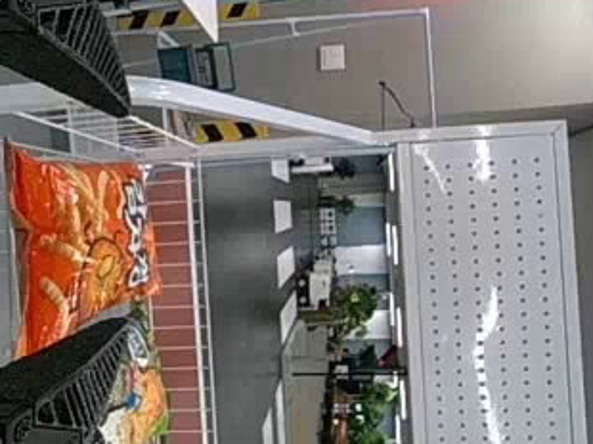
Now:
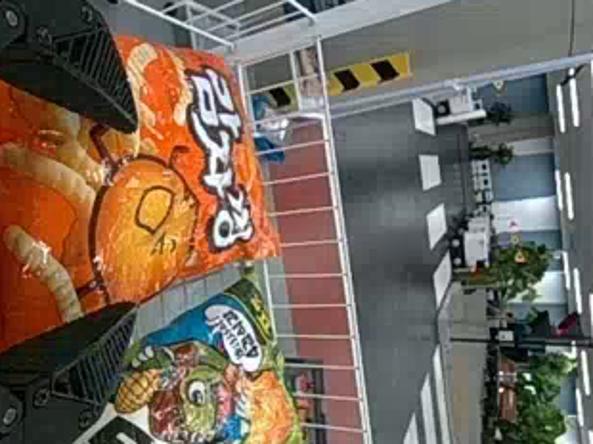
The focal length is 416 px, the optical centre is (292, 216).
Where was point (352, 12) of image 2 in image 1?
[221, 148]
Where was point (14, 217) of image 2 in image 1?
[45, 271]
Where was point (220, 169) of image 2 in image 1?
[136, 241]
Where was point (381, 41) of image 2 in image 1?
hidden
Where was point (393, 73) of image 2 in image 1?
[252, 133]
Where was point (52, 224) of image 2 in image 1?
[62, 276]
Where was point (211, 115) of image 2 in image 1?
[133, 209]
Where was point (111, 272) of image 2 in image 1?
[82, 303]
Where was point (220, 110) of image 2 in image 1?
[138, 204]
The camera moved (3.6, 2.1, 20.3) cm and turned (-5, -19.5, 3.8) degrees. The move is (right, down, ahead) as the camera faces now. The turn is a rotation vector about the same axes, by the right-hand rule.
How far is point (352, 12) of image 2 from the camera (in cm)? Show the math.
In image 1: (221, 148)
Lens distortion: small
Without the rotation = (221, 148) rotated by (5, 19.5, -3.8) degrees = (358, 110)
Disparity in y = 110 − 12 = 98 px
Pixels from centre = 110 − 216 = -106 px
Depth = (focal length × move down − pixels from centre × move ahead) / disparity = (416 × 2.1 − (-106) × 20.3) / 98 = (873.6 − (-2151.8)) / 98 = 3025.4 / 98 = 30.9 cm
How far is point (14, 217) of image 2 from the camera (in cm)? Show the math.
In image 1: (45, 271)
Lens distortion: small
Without the rotation = (45, 271) rotated by (5, 19.5, -3.8) degrees = (213, 239)
Disparity in x = 213 − 14 = 199 px
Pixels from centre = 213 − 292 = -79 px
Depth = (focal length × move right − pixels from centre × move ahead) / disparity = (416 × 3.6 − (-79) × 20.3) / 199 = (1497.6 − (-1603.7)) / 199 = 3101.3 / 199 = 15.6 cm
